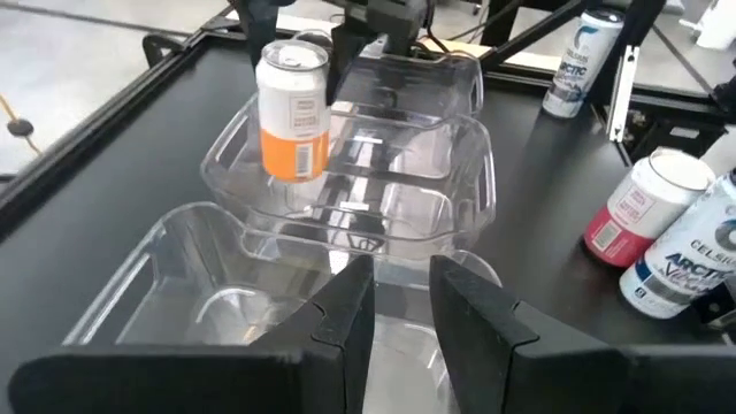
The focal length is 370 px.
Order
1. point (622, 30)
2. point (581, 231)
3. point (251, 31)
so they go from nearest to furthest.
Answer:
1. point (251, 31)
2. point (581, 231)
3. point (622, 30)

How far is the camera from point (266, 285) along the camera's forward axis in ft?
1.201

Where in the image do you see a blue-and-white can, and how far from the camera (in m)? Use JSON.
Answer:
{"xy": [685, 261], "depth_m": 0.321}

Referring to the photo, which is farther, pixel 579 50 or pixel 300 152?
pixel 579 50

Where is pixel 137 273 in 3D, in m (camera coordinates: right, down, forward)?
(-0.158, 0.042, 0.250)

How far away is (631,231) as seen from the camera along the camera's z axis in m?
0.373

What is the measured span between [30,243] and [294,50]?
34.0 cm

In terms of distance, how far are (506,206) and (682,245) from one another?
0.185 metres

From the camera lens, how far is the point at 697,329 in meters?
0.368

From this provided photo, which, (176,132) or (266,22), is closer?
(266,22)

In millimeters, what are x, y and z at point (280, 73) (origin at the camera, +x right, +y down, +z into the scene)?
(-72, -109, 292)

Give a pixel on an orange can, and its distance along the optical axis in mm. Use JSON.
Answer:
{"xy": [292, 110], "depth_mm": 312}

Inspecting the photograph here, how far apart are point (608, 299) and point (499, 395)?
400mm

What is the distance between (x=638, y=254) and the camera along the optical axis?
1.255 feet

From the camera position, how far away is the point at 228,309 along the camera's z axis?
1.124 ft

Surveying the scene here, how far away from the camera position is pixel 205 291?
1.091 feet

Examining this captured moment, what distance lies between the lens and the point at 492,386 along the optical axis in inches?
2.61

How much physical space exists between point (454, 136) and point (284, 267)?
25.9cm

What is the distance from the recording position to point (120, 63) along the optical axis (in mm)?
2384
